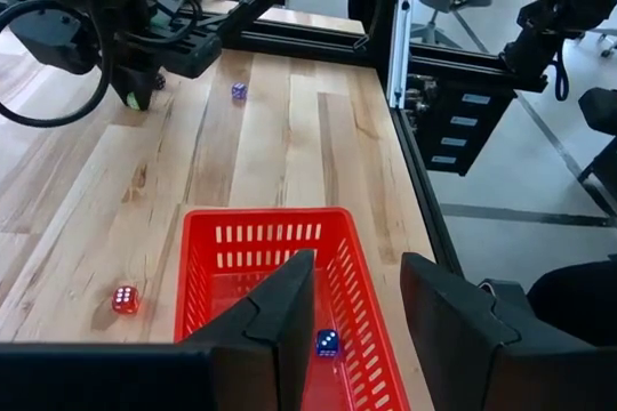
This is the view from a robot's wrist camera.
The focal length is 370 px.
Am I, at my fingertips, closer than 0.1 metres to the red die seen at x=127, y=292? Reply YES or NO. NO
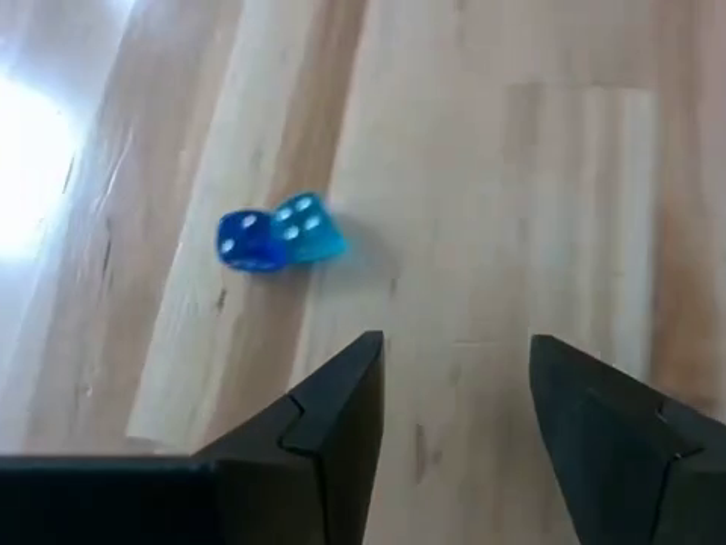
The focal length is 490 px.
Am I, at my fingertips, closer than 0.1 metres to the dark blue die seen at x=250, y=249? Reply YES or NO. YES
